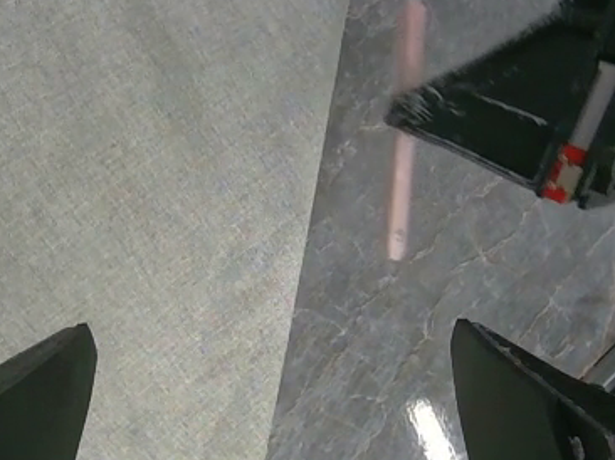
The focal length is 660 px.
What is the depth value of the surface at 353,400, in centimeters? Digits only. 39
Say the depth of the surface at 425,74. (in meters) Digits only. 0.42
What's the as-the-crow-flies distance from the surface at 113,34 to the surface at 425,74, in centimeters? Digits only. 20
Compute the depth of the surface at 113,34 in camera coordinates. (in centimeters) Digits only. 31
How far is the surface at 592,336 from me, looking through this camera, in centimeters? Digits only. 52
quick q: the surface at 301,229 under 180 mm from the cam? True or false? false
